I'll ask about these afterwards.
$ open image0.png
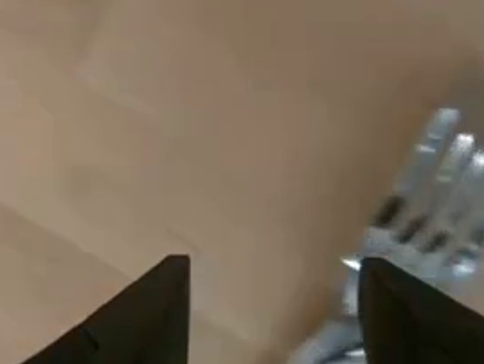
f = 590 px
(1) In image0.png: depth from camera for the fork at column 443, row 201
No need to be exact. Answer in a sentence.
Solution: The depth is 0.16m.
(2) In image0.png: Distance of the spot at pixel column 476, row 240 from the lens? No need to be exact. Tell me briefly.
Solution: 0.17m.
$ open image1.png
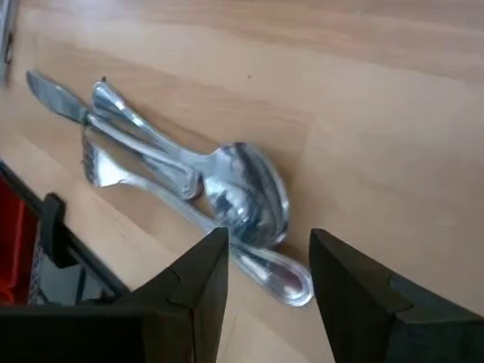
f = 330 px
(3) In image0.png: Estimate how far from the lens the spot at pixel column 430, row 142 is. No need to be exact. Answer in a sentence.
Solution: I'd estimate 0.16m.
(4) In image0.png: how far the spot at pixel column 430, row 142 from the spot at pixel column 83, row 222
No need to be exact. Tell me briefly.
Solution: Approximately 0.11m.
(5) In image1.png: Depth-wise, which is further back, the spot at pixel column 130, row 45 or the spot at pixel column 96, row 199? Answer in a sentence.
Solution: The spot at pixel column 96, row 199 lies farther out.
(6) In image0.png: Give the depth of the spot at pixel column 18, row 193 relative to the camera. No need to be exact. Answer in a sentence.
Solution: It's roughly 0.18m from the lens.
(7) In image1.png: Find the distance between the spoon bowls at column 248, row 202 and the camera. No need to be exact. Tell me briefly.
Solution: About 0.14m from the camera.
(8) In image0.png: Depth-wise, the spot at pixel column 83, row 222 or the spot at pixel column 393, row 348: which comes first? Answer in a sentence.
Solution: It's the spot at pixel column 393, row 348.
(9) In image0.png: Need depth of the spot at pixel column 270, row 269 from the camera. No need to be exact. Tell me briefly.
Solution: 0.18m from the camera.
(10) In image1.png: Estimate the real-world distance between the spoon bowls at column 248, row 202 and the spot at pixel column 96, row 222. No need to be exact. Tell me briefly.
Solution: Just about 0.15m.
